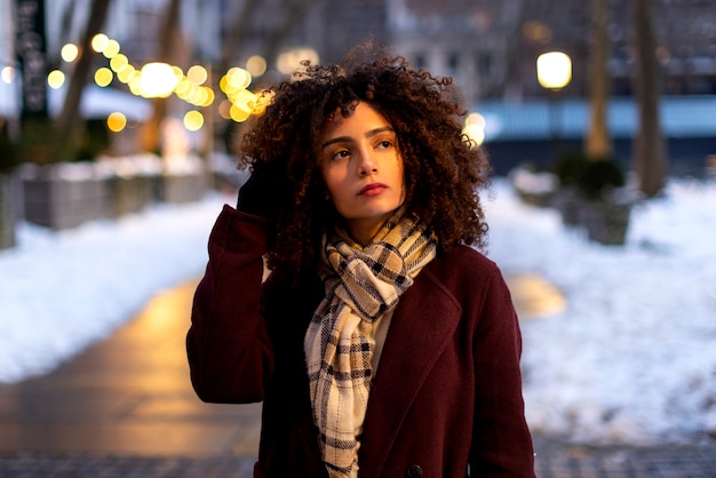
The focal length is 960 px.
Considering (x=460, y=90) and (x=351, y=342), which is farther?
(x=460, y=90)

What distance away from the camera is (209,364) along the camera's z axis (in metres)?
2.19

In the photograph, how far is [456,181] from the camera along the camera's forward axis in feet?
7.50

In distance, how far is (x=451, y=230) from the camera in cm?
223

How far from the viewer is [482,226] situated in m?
2.41

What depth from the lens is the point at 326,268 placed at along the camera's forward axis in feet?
7.59

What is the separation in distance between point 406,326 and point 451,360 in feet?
0.41

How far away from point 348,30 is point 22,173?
47.6 m

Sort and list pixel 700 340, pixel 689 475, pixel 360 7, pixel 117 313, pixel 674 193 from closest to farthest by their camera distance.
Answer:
pixel 689 475, pixel 700 340, pixel 117 313, pixel 674 193, pixel 360 7

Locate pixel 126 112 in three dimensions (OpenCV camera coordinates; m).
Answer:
(-8.24, -4.50, 34.19)

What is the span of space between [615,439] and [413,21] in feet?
241

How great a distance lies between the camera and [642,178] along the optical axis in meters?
19.2

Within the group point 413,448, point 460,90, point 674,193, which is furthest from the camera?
point 674,193

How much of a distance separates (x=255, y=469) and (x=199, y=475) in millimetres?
2910

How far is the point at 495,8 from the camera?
153ft

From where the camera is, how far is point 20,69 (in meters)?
16.2

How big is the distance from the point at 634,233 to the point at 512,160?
41084 mm

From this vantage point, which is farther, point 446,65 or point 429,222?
point 446,65

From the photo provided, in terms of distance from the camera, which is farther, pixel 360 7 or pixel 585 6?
pixel 360 7

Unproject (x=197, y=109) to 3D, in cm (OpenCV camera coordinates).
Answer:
(-882, -712, 5272)

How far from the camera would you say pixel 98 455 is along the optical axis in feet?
17.9

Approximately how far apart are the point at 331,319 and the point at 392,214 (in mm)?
294

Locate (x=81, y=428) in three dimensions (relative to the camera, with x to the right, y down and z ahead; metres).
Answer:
(-1.73, 1.19, 6.02)
